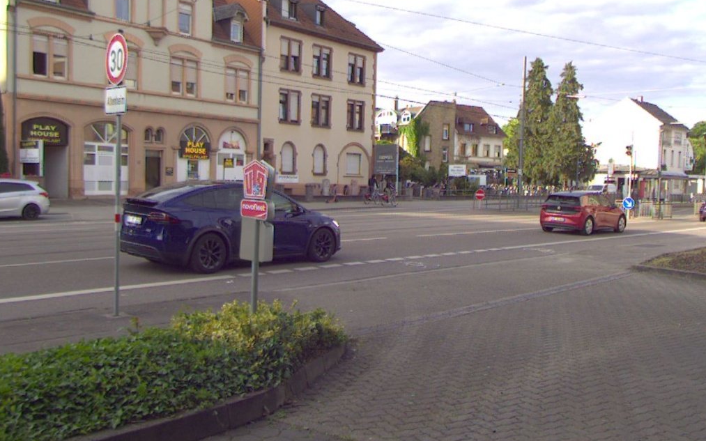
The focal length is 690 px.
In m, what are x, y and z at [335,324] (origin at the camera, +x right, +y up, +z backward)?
(-0.21, -1.18, -8.17)

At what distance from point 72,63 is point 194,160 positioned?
9.04 meters

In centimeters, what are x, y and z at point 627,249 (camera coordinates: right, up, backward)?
(706, -72, -1777)

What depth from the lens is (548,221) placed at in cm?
2461

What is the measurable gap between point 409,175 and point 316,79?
755 inches

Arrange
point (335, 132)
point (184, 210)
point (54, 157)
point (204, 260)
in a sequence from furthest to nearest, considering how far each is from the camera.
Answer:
point (335, 132), point (54, 157), point (204, 260), point (184, 210)

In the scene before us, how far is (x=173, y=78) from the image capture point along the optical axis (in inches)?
1721

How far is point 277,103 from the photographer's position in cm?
4640

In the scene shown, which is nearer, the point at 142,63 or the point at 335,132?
the point at 142,63

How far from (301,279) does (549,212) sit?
14.7 m

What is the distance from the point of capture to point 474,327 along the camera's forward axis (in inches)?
320

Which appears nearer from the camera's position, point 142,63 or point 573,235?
point 573,235

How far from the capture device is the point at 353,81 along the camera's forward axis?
5188cm

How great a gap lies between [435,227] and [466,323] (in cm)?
1493

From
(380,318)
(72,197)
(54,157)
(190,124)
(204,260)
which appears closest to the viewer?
(380,318)

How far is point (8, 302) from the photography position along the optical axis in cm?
943

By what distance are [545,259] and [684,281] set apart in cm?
418

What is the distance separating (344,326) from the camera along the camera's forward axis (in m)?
8.14

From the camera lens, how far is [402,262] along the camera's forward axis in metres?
14.6

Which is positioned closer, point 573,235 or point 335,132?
point 573,235

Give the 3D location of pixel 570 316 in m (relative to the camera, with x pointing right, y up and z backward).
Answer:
(2.72, -1.16, -8.66)

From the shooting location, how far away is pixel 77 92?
34.9m

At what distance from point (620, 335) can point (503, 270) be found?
18.9 ft
